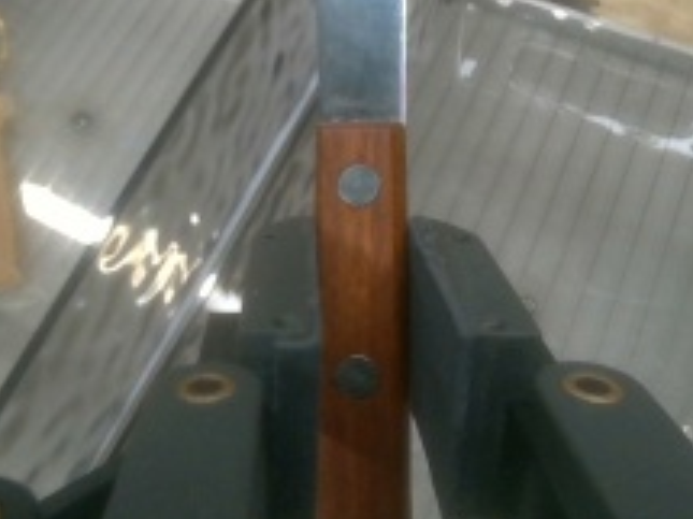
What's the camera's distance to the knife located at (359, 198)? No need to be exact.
Estimated at 0.09 m.
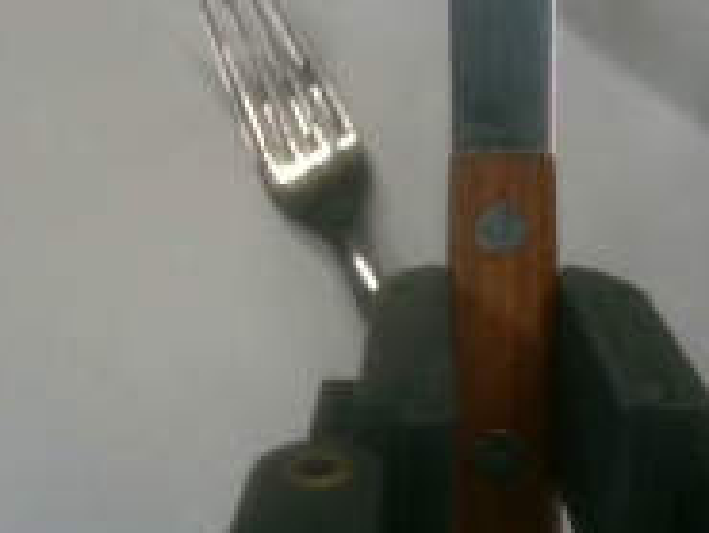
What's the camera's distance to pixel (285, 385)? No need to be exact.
Estimated at 0.18 m.
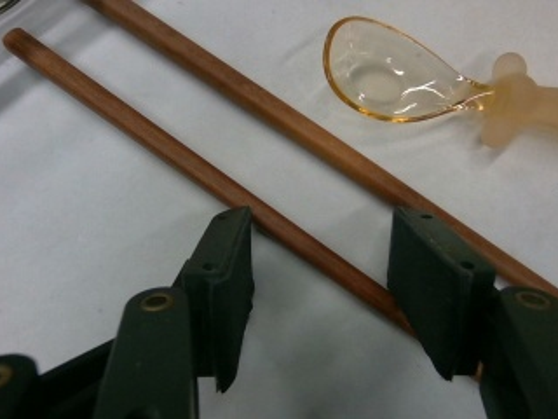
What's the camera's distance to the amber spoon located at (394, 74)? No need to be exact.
Estimated at 0.12 m.
